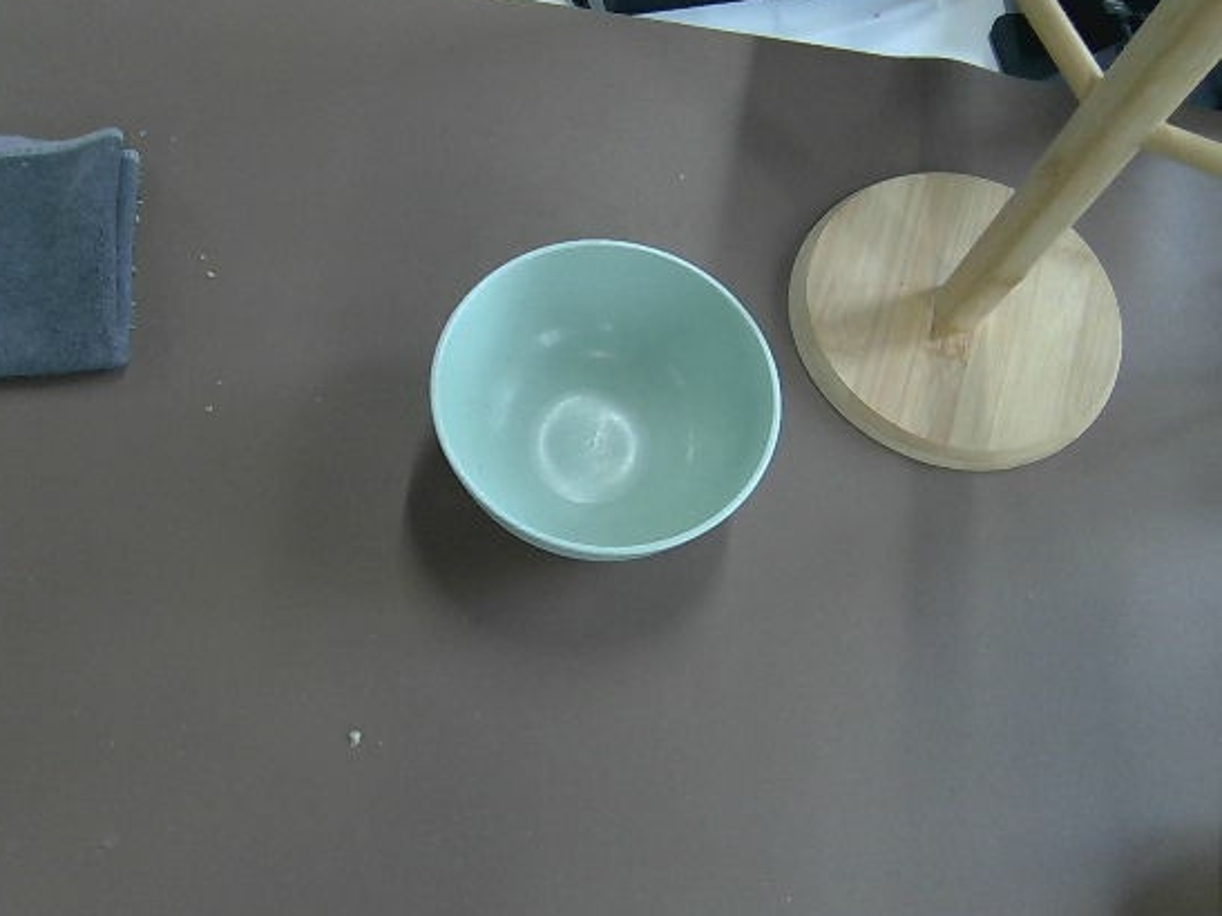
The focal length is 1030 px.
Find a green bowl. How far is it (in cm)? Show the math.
Pixel: (604, 392)
Endpoints: (456, 471), (754, 323)
Span in pixels = sqrt((754 - 456)^2 + (471 - 323)^2) = 333 px
Physical span ≈ 13.2 cm
Depth = focal length * physical span / span in pixels = 1030 * 13.2 / 333 = 40.8 cm
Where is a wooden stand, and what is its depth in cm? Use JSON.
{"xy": [957, 325], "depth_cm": 45.6}
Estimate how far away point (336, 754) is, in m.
0.398
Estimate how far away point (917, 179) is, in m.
0.490
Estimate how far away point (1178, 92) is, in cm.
32.3
